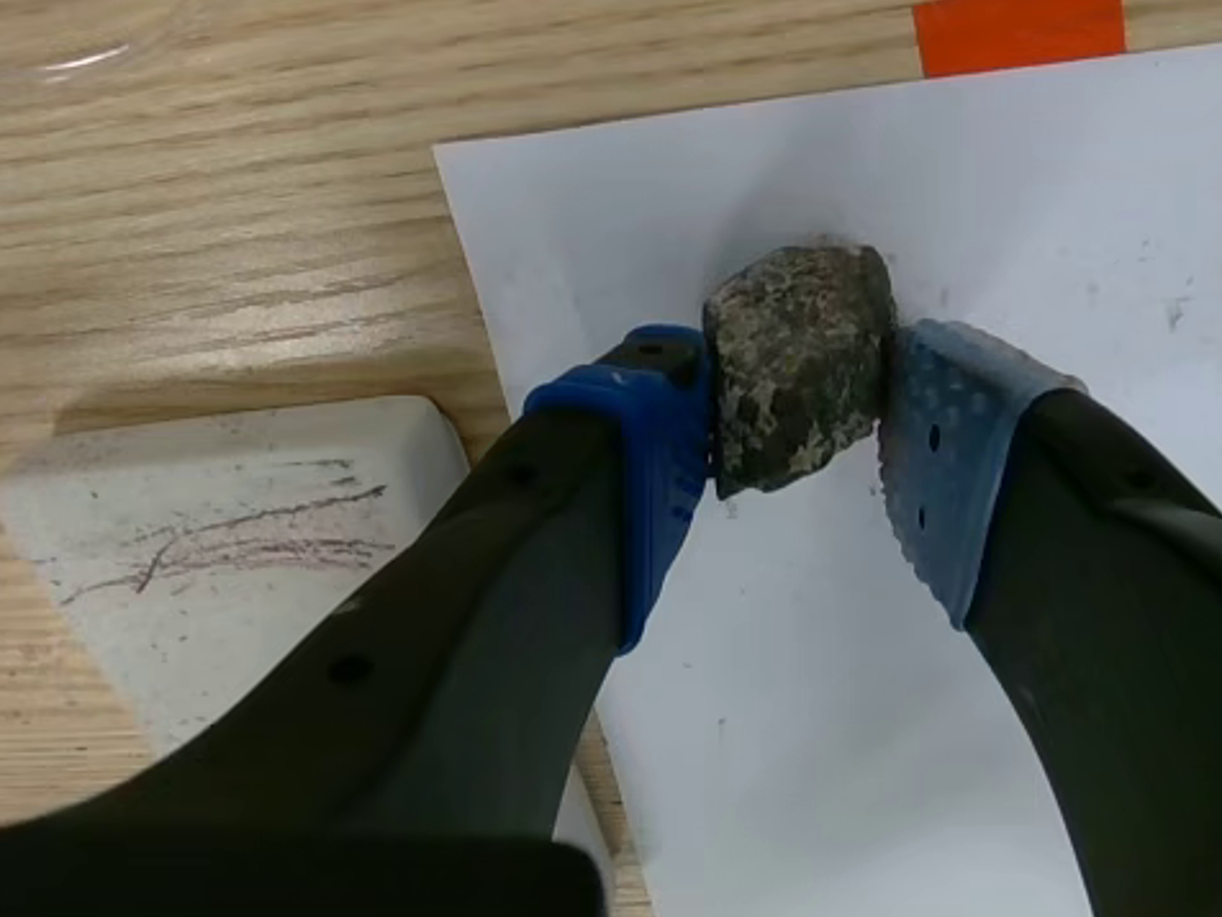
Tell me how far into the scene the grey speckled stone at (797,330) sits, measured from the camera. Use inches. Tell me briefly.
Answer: In camera coordinates, the grey speckled stone at (797,330) has a depth of 4.7 inches.
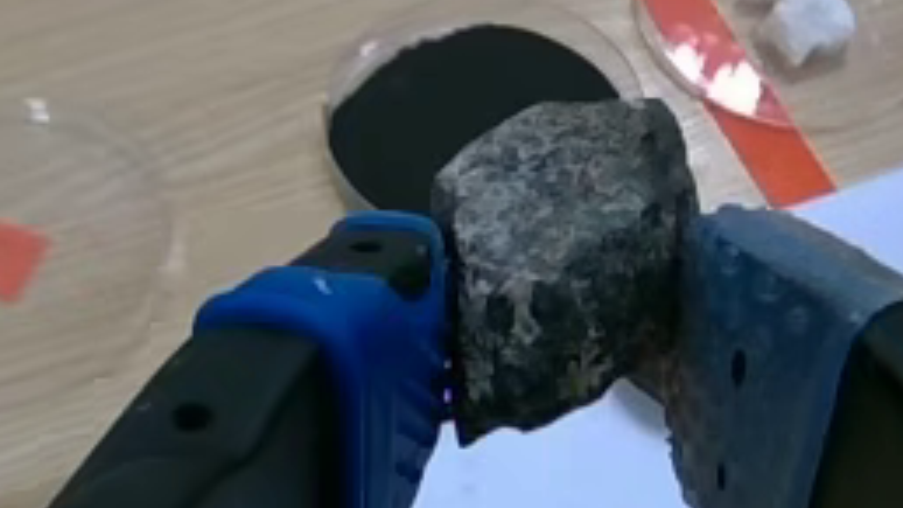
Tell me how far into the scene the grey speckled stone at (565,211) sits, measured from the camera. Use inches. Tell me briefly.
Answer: In camera coordinates, the grey speckled stone at (565,211) has a depth of 5.5 inches.
